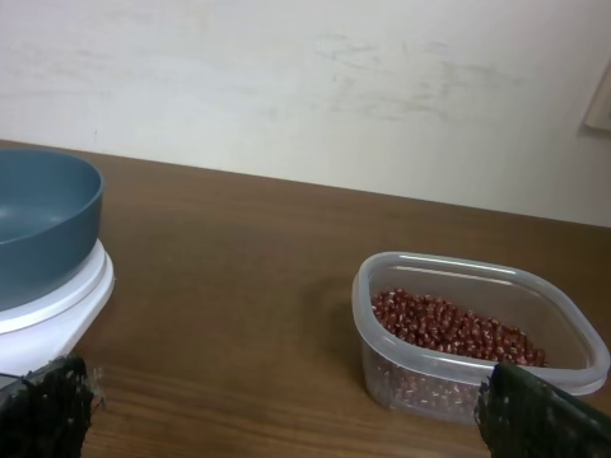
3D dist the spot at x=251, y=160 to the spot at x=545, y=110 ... 41.0 cm.
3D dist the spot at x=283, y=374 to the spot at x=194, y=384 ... 6.5 cm.
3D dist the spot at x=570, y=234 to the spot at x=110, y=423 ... 60.8 cm.
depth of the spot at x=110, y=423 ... 25.7 cm.
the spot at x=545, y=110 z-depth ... 55.7 cm.
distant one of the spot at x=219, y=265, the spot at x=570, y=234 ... The spot at x=570, y=234.
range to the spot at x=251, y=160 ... 62.1 cm.
